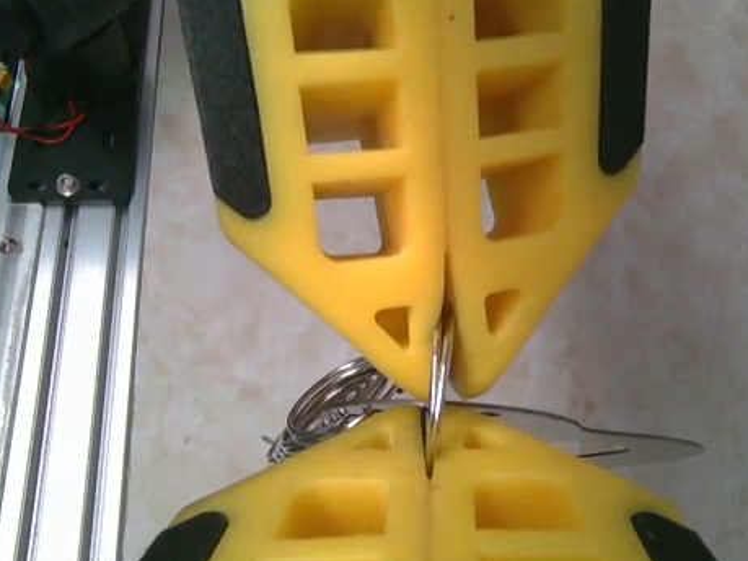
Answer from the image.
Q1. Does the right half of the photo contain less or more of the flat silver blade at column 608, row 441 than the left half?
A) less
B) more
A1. B)

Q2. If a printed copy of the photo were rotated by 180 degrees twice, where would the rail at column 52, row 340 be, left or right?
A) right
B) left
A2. B)

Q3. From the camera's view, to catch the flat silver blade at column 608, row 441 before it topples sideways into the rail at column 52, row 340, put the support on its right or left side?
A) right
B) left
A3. B)

